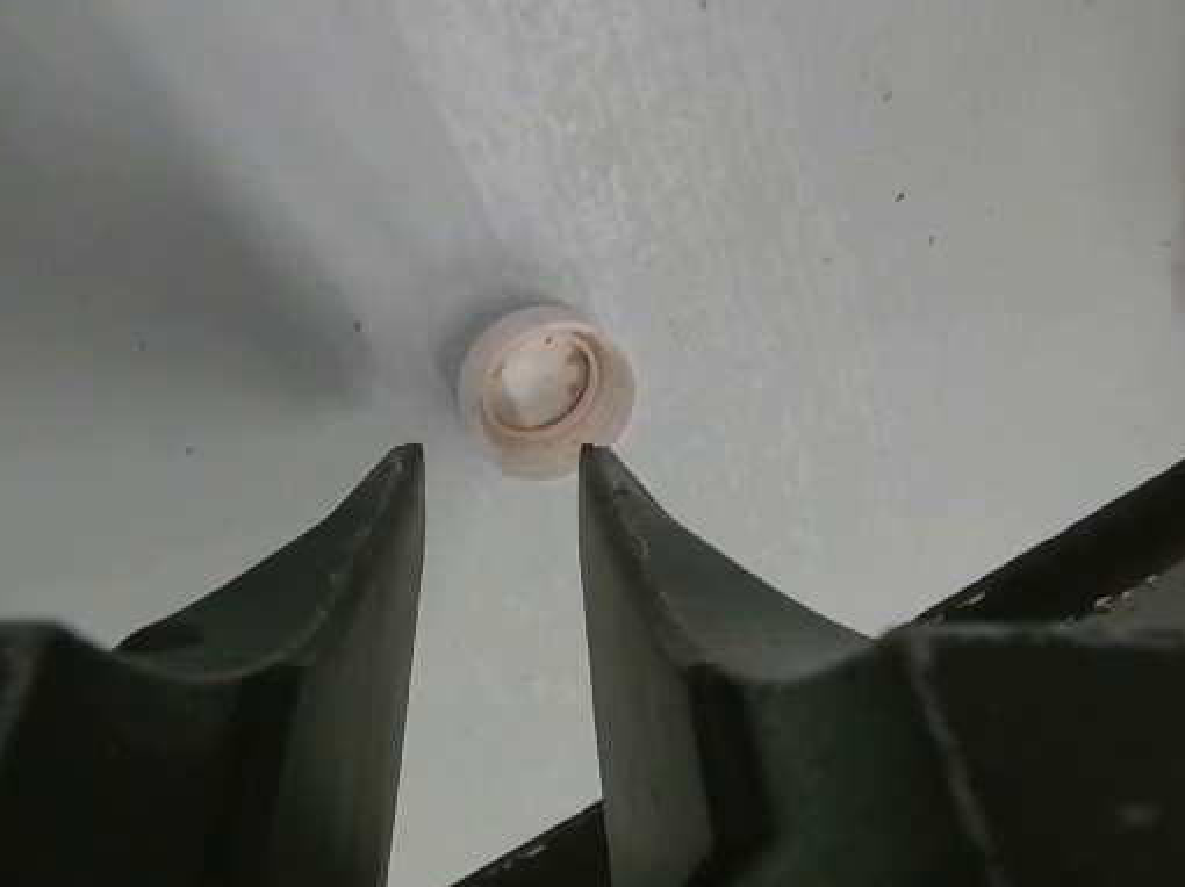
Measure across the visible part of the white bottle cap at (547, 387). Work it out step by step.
True size ≈ 2.9 cm
Edges: (482, 435), (612, 341)
Size in the image = sqrt((612 - 482)^2 + (435 - 341)^2) = 160 px
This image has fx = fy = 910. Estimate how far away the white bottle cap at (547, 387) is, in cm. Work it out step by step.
Distance = focal length * true size / size in the image = 910 * 2.9 / 160 = 16.5 cm
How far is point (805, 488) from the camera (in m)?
0.198
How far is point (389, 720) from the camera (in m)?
0.112
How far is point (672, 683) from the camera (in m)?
0.064
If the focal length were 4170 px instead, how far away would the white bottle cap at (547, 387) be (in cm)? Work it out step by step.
Distance = focal length * true size / size in the image = 4170 * 2.9 / 160 = 75.6 cm
